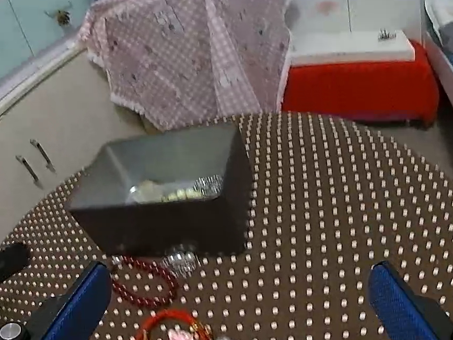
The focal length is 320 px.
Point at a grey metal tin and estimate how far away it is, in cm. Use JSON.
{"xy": [167, 211], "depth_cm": 22.5}
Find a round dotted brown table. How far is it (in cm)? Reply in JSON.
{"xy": [345, 211], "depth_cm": 25.6}
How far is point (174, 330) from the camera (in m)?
0.212
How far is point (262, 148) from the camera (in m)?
0.344
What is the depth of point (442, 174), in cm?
25.4
